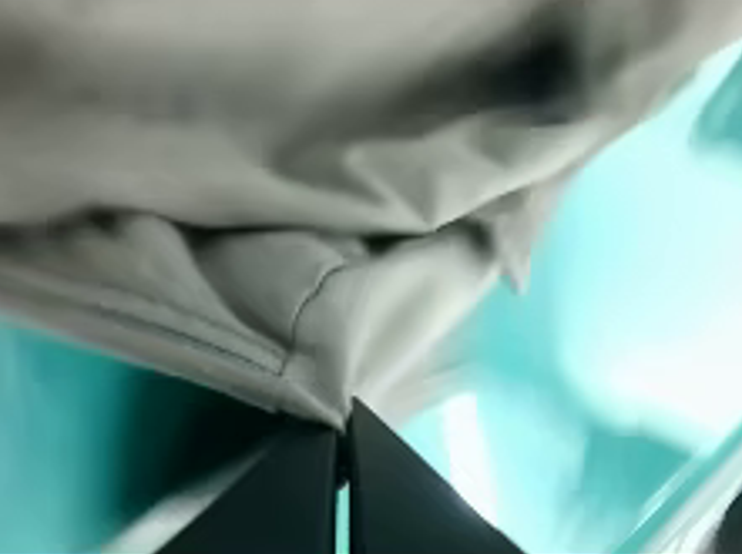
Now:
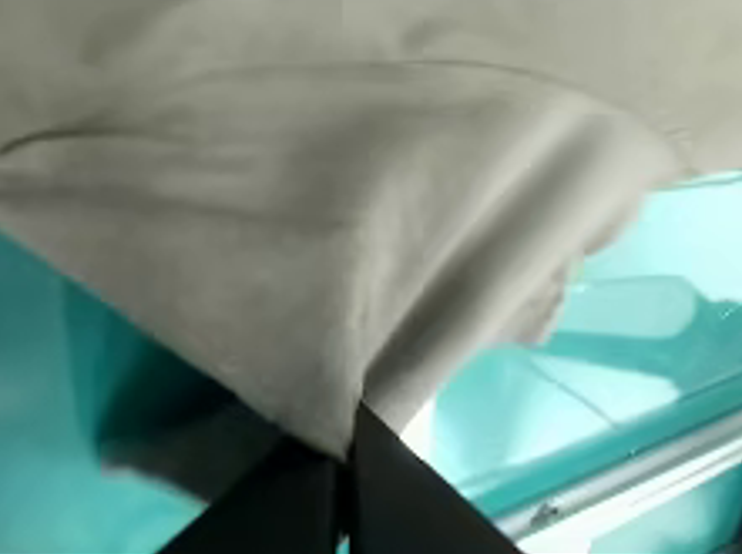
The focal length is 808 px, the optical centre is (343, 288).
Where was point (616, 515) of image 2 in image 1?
out of view
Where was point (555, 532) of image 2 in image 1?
out of view
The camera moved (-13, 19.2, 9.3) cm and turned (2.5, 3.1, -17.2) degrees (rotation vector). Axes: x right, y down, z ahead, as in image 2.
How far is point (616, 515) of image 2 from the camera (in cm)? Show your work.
Match in image 1: out of view, so can't triangulate
Estimated depth: about 41.5 cm
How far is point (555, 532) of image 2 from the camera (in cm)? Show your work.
Match in image 1: out of view, so can't triangulate
Estimated depth: about 38.3 cm
